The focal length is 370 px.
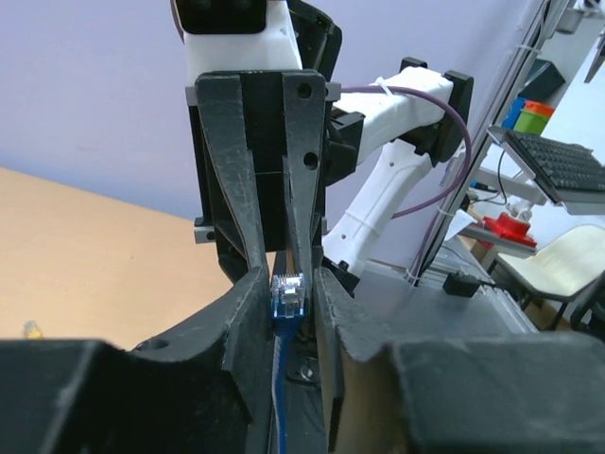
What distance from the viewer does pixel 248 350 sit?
0.344 ft

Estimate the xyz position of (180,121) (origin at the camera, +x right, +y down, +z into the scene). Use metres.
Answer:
(-0.254, -0.225, 0.746)

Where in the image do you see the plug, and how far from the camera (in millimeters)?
(290, 296), 145 millimeters

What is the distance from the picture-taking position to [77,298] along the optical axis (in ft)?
1.690

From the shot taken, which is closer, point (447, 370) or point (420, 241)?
point (447, 370)

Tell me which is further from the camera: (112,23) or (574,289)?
(574,289)

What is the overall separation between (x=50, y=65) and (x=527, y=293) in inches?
89.65

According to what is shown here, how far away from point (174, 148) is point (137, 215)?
157 mm

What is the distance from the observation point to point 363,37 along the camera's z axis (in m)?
0.671

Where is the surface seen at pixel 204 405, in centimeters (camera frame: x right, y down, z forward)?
(-1.7, 2.9, 6.2)

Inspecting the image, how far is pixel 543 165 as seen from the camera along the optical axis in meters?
0.558

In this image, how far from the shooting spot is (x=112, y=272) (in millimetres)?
585

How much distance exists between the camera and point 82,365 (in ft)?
0.113

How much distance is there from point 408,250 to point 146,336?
1.915 feet

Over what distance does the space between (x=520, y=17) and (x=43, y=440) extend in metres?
0.843

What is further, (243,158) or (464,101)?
(464,101)

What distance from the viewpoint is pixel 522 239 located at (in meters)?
1.317

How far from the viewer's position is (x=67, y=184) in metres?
0.800
